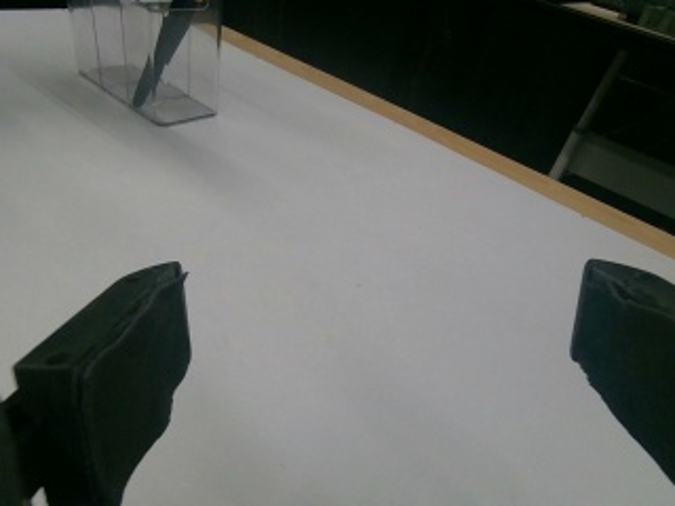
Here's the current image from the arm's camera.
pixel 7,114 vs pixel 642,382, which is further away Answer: pixel 7,114
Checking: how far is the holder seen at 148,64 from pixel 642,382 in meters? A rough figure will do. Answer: 0.36 metres
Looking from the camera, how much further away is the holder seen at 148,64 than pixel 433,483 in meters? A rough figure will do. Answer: 0.16 metres
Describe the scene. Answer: Two dark gripper fingers reach over a mostly bare white tabletop with a wooden edge. Near the top left stands a clear container with a dark, slender object leaning inside it. The area beyond the table is dark.
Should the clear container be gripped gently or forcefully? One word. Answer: Gently
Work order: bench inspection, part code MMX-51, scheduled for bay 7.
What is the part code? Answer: The part code is MMX-51.
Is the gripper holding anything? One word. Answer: No
